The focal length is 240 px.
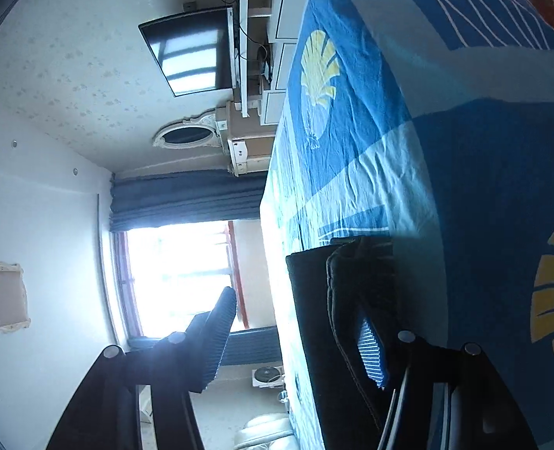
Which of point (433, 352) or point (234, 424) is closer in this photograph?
point (433, 352)

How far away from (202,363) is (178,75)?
1787 millimetres

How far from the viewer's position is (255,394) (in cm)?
247.7

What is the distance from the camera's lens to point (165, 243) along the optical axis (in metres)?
3.27

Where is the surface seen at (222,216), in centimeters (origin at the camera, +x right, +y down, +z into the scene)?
(-72.1, -12.0, 311.4)

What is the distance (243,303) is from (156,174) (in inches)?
89.47

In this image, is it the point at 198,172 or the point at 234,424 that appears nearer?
the point at 234,424

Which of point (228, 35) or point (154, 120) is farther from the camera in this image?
point (154, 120)

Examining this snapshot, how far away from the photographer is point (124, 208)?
9.882ft

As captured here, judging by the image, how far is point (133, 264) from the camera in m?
3.14

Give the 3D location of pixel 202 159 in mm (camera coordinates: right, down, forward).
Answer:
(-1089, -942, 3244)

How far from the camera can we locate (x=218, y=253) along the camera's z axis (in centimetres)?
332.9

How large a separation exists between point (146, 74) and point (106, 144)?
133.0 cm

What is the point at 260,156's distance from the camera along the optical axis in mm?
2635

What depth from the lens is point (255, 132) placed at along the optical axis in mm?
2081

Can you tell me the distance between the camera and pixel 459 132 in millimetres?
77

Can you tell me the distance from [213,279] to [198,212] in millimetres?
976

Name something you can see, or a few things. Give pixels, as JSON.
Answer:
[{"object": "pants", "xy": [328, 318]}]
